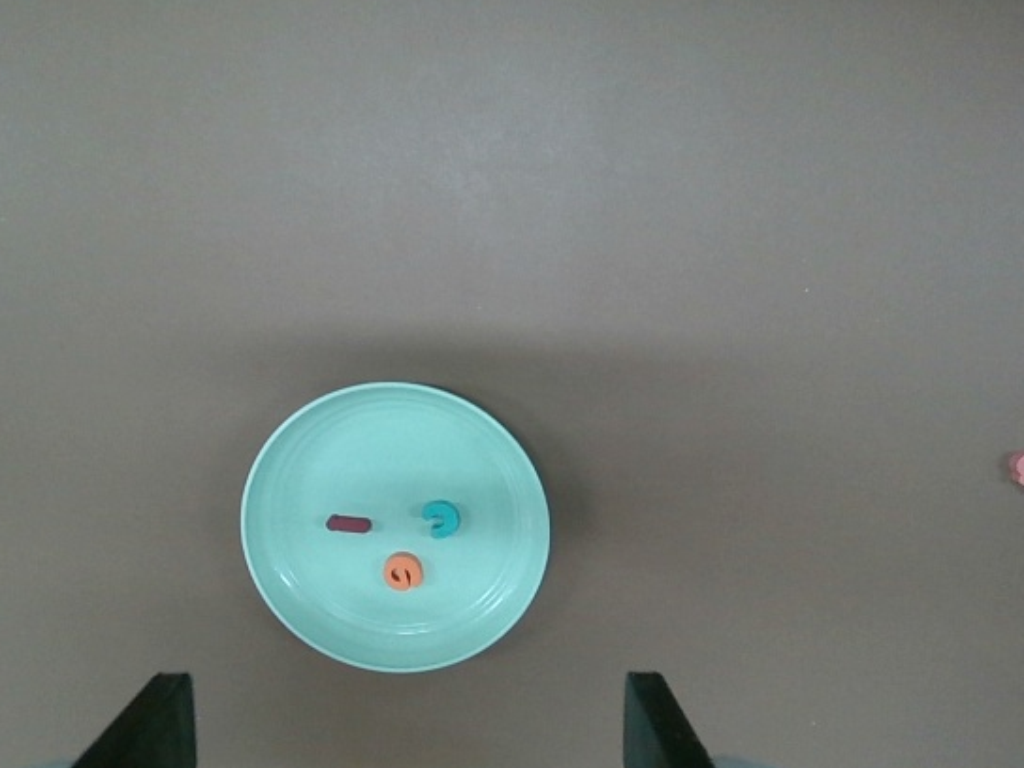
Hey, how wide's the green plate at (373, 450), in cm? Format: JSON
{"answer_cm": 19.6}
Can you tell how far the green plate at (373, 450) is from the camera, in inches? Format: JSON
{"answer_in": 18.7}
